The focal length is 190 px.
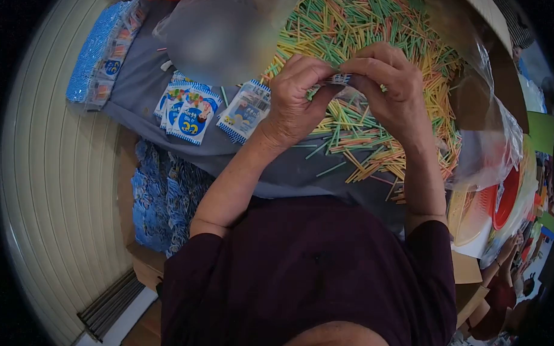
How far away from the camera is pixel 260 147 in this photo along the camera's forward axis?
0.794 feet

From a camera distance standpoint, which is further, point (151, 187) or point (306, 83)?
point (151, 187)

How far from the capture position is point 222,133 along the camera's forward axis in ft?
1.128

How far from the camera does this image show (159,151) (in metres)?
0.608

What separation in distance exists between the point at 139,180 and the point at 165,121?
485mm

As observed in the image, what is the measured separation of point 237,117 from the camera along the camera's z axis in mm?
323

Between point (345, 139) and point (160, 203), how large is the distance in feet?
2.331

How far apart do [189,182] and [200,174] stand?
0.051 m

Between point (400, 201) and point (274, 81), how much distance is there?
351 mm

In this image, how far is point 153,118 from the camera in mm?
341

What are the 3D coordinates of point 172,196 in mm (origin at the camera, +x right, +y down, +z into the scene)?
(-353, 78, 552)

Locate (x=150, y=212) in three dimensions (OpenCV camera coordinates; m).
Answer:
(-0.543, 0.169, 0.650)

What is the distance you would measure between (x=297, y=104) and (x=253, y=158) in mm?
94

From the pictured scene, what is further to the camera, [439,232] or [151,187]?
[151,187]

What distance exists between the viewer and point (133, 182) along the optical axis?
612mm

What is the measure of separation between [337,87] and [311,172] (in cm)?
17.0

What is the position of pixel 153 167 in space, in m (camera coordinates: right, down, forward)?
(-0.486, -0.020, 0.617)

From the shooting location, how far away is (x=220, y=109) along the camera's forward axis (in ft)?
1.129

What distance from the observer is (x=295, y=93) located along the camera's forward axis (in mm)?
185

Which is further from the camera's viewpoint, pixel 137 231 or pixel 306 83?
pixel 137 231

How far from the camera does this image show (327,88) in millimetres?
207
